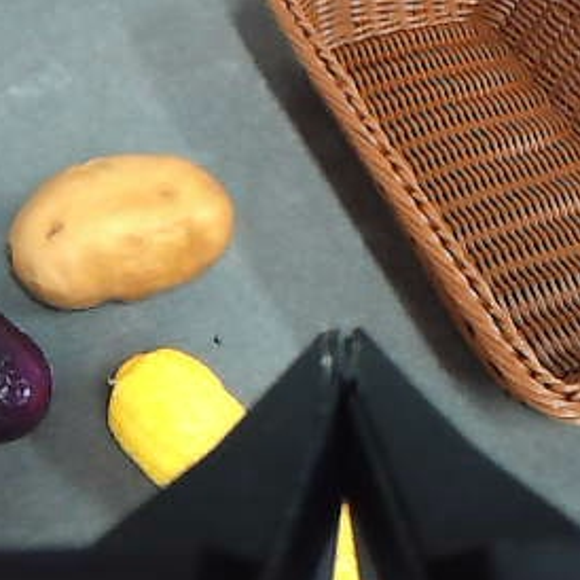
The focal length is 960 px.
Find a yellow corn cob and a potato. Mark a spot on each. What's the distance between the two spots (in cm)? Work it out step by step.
Yellow corn cob: at (172, 409), depth: about 36.3 cm
Potato: at (125, 227), depth: about 39.6 cm
Offset in the image plane: about 7.1 cm
Depth offset = 39.6 - 36.3 = 3.3 cm
Total distance = sqrt(offset in the image plane^2 + depth offset^2) = sqrt(7.1^2 + 3.3^2) = 7.8 cm
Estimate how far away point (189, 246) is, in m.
0.41
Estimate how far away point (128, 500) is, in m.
0.38
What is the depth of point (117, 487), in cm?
37.9
